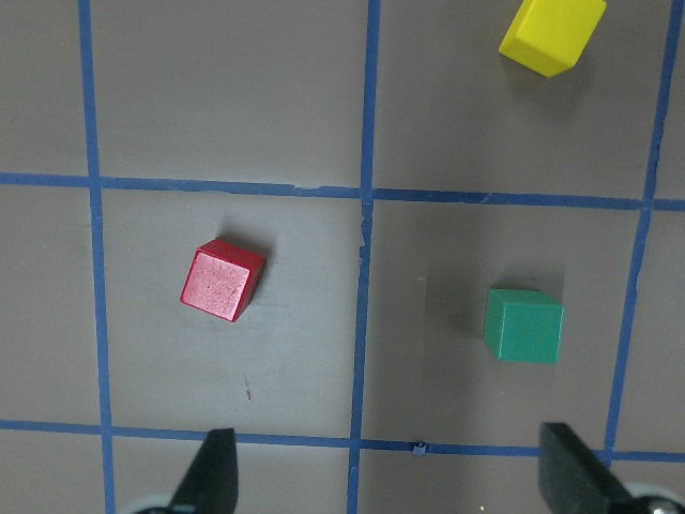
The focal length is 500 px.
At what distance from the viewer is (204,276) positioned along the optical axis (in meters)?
0.397

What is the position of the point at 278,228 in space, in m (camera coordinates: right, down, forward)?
(-0.059, -0.027, 0.438)

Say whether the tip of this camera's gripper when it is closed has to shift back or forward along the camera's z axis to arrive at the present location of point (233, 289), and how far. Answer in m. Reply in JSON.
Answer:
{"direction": "forward", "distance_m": 0.238}

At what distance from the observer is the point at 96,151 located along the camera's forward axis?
1.407ft

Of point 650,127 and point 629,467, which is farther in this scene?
point 629,467

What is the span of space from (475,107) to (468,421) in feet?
0.931

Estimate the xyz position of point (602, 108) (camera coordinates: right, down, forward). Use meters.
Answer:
(0.214, -0.125, 0.412)

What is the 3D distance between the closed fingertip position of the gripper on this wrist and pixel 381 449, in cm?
33.7

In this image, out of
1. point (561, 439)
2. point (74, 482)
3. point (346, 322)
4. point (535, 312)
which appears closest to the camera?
point (561, 439)

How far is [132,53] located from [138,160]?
88 millimetres

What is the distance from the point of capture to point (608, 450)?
18.45 inches

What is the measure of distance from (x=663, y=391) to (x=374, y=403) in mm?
267

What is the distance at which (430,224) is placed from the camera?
1.422ft

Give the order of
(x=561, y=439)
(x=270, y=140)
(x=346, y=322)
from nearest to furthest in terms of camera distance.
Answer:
(x=561, y=439)
(x=270, y=140)
(x=346, y=322)

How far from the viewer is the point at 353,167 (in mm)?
426

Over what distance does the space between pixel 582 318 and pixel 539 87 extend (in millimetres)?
205

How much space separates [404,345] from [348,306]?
0.062 metres

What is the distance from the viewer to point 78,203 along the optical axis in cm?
43.8

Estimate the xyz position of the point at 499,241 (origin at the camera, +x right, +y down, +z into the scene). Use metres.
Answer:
(0.135, -0.015, 0.435)

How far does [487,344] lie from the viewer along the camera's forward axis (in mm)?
439

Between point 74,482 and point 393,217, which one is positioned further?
point 74,482

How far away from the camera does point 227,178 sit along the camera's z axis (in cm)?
43.1

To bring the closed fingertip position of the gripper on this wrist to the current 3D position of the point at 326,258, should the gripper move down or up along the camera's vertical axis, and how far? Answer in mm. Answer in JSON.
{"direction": "up", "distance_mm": 58}

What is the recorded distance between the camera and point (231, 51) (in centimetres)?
41.1

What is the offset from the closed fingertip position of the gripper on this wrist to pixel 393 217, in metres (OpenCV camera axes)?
(0.029, -0.093, 0.273)

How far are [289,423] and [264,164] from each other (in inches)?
9.55
